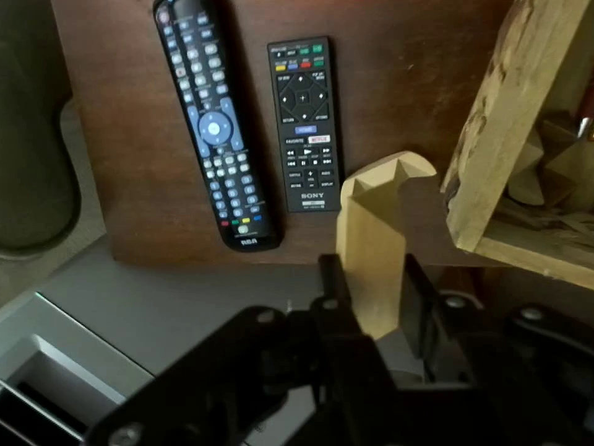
The depth of the spot at (199, 296) minus the depth of the spot at (86, 44) comes out to 73 mm.
The depth of the light wooden chip located at (374, 292) is 166 mm.
Out of the spot at (482, 248) and the spot at (328, 119), closest to the camera is the spot at (482, 248).
The straight-line distance between the spot at (421, 220) and the light wooden chip located at (374, 292) is 219 mm.
The spot at (590, 108) lies at roughly 306 mm from the camera.
The camera sees the spot at (329, 132) at a depth of 341 mm.
The spot at (421, 220) has a depth from the camera of 371 mm.
